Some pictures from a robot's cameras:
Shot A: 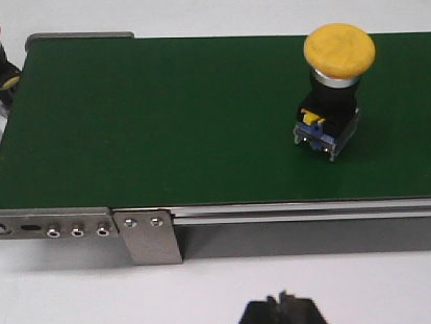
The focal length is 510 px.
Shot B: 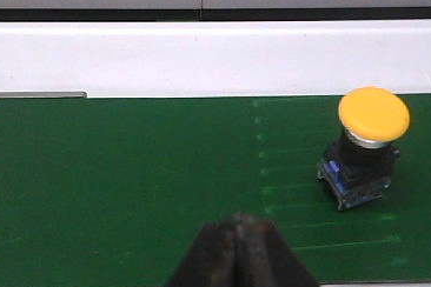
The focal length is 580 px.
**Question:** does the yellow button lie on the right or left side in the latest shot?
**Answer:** right

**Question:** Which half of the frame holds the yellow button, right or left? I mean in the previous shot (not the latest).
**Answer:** right

